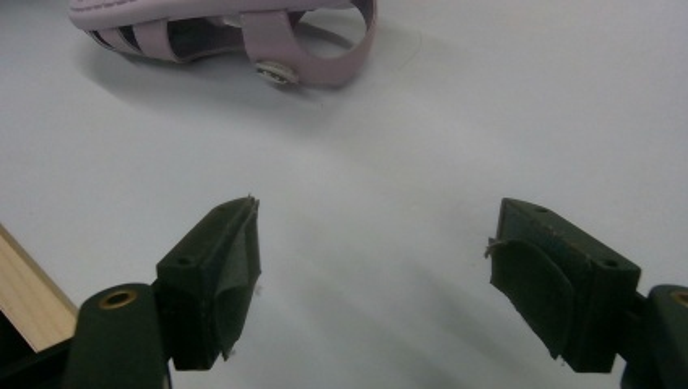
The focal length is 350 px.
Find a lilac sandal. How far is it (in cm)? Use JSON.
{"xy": [167, 29], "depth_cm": 16.3}
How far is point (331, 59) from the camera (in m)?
0.16
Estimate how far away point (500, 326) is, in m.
0.12
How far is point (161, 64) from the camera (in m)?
0.20
